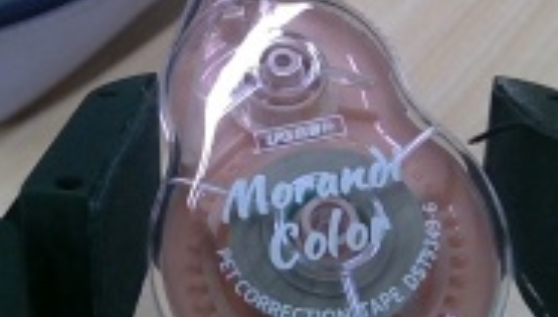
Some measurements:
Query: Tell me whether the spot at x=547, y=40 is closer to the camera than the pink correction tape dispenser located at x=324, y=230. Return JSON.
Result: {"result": false}
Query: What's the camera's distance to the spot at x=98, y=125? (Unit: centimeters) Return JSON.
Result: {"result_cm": 8.3}
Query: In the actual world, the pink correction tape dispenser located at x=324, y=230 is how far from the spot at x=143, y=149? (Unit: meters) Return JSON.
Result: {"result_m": 0.026}
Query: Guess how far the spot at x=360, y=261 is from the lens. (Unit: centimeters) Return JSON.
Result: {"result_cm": 8.0}
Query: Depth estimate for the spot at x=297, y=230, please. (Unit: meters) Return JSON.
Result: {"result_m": 0.080}
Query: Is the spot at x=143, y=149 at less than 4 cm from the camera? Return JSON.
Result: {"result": false}
